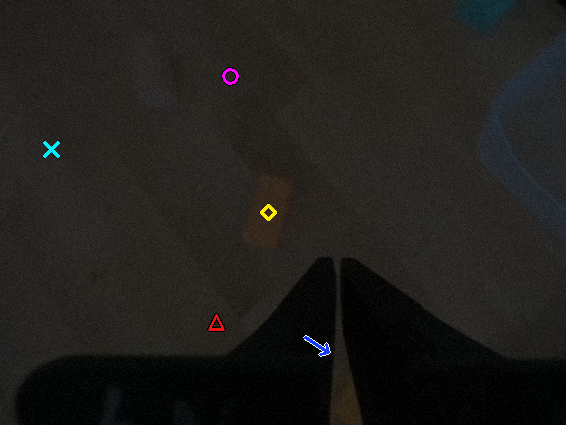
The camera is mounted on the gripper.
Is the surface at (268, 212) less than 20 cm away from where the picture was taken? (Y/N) N
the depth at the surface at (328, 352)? 6.0 cm
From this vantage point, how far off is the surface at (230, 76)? 36.9 cm
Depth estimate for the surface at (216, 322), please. 34.9 cm
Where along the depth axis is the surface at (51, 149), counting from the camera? 40.1 cm
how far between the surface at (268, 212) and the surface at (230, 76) 14.2 cm
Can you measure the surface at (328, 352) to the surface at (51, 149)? 43.1 cm
